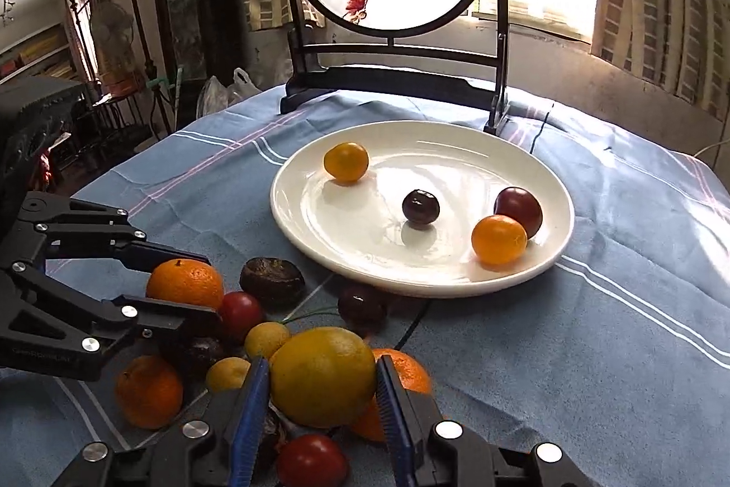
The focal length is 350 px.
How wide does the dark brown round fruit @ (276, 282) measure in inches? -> 1.7
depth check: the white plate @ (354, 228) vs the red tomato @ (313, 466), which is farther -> white plate
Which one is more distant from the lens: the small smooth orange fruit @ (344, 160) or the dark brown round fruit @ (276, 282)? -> small smooth orange fruit
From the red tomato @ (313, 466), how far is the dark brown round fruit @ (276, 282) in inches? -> 4.6
